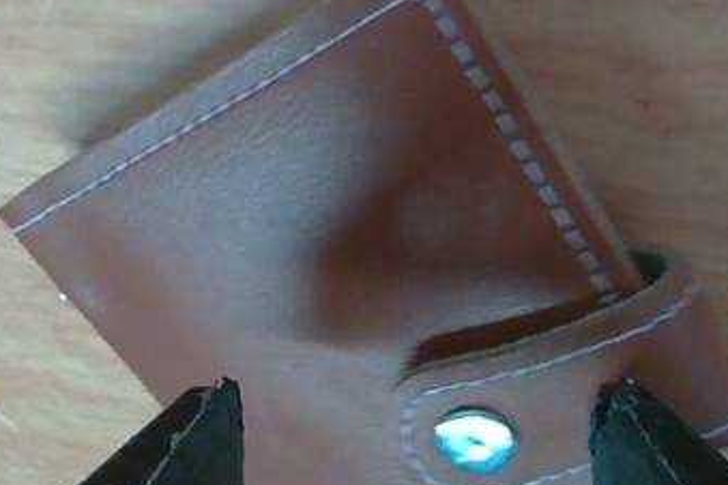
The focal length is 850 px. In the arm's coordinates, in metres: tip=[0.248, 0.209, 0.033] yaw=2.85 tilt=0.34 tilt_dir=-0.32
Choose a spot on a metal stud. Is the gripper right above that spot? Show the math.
Metal stud: pixel (475, 438)
Going straight down, the gripper lands at: (427, 405)
Gap right in the picture ≈ 0.006 m
Gap up in the picture ≈ -0.003 m
Picture right, in the arm's axes = (cos(yaw), sin(yaw)) = (cos(2.85), sin(2.85)) = (-0.958, 0.287)
Picture up, in the arm's axes = (-sin(yaw), cos(yaw)) = (-0.287, -0.958)
Move = gap right · picture right + gap up · picture up = 0.006 · (-0.958, 0.287) + (-0.003) · (-0.287, -0.958) = (-0.005, 0.005) m
Target = tip + move = (0.248, 0.209) + (-0.005, 0.005) = (0.243, 0.214) m
Length of the move = √((-0.005)² + 0.005²) = 0.007 m
Lined up (within 0.02 m)? 0.007 < 0.02, so yes
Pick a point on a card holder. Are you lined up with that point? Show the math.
Card holder: pixel (353, 228)
Going straight down, the gripper lands at: (427, 405)
Gap right in the picture ≈ -0.010 m
Gap up in the picture ≈ 0.020 m
Picture right, in the arm's axes = (cos(yaw), sin(yaw)) = (cos(2.85), sin(2.85)) = (-0.958, 0.287)
Picture up, in the arm's axes = (-sin(yaw), cos(yaw)) = (-0.287, -0.958)
Move = gap right · picture right + gap up · picture up = -0.010 · (-0.958, 0.287) + 0.020 · (-0.287, -0.958) = (0.004, -0.022) m
Target = tip + move = (0.248, 0.209) + (0.004, -0.022) = (0.252, 0.187) m
Length of the move = √(0.004² + (-0.022)²) = 0.022 m
Lined up (within 0.02 m)? 0.022 ≥ 0.02, so no
